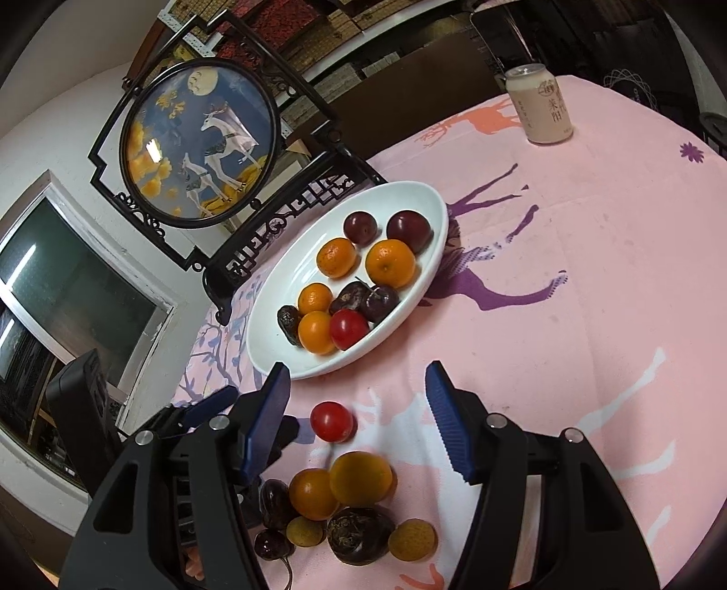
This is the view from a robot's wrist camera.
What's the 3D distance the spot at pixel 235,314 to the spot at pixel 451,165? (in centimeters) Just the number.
44
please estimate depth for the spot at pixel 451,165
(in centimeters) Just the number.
32
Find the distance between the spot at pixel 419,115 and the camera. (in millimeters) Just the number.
886
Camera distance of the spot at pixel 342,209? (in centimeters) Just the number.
37
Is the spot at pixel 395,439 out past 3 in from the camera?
Yes
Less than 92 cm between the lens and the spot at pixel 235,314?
Yes
